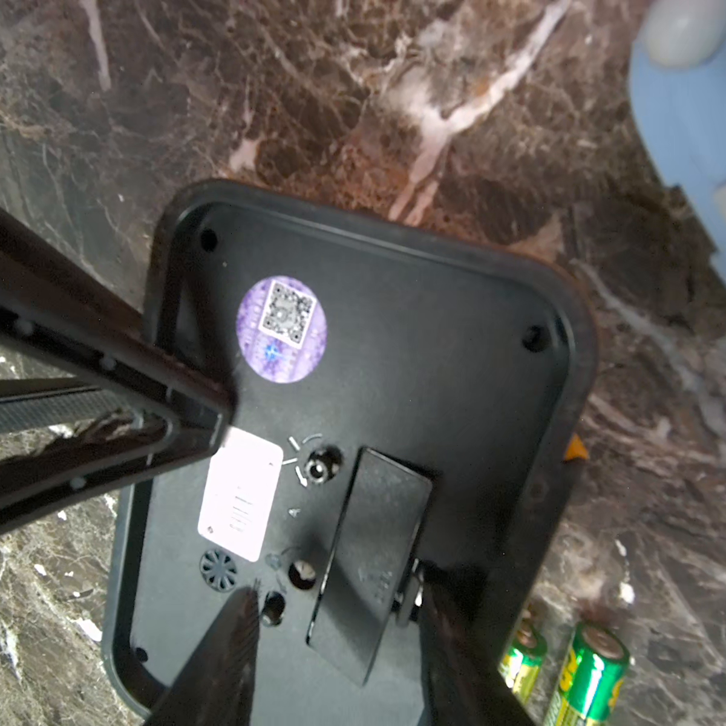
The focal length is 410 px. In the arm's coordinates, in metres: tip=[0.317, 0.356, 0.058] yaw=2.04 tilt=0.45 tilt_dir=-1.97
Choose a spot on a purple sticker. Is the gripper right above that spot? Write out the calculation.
Purple sticker: at (282, 331)
Spot straight below the gripper: (345, 588)
Offset right in the picture ~ -0.015 m
Offset up in the picture ~ 0.058 m
Picture right, in the arm's axes = (cos(yaw), sin(yaw)) = (cos(2.04), sin(2.04)) = (-0.452, 0.892)
Picture up, in the arm's axes = (-sin(yaw), cos(yaw)) = (-0.892, -0.452)
Move = offset right * picture right + offset up * picture up = -0.015 * (-0.452, 0.892) + 0.058 * (-0.892, -0.452) = (-0.045, -0.040) m
Goal = tip + move = (0.317, 0.356) + (-0.045, -0.040) = (0.272, 0.316) m
Distance to move = sqrt((-0.045)**2 + (-0.040)**2) = 0.060 m
Lined up (within 0.02 m)? 0.060 >= 0.02, so no
